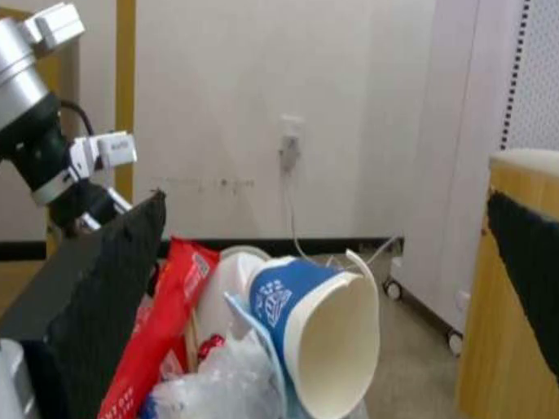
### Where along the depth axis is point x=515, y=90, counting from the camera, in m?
0.87 meters.

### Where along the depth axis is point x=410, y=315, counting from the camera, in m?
1.18 meters.

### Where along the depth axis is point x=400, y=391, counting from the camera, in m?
0.87 meters.

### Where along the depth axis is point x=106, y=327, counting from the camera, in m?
0.09 meters.

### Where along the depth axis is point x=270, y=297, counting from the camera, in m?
0.32 meters.

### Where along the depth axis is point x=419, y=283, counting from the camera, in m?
1.15 meters.

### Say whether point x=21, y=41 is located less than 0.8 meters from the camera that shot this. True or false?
true

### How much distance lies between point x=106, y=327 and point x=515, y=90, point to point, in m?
I'd say 1.00 meters.

